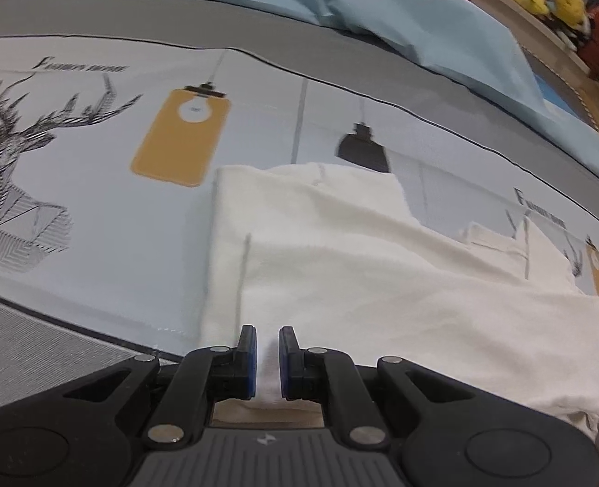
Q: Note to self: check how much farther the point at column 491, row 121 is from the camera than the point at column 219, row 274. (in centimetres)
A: 25.8
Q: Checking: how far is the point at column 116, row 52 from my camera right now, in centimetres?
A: 30.0
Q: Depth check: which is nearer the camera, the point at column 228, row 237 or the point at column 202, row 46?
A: point at column 228, row 237
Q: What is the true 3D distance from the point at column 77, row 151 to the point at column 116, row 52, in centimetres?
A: 15.6
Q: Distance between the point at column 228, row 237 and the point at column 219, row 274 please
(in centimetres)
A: 2.6
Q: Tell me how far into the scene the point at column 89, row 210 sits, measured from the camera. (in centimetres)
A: 21.3
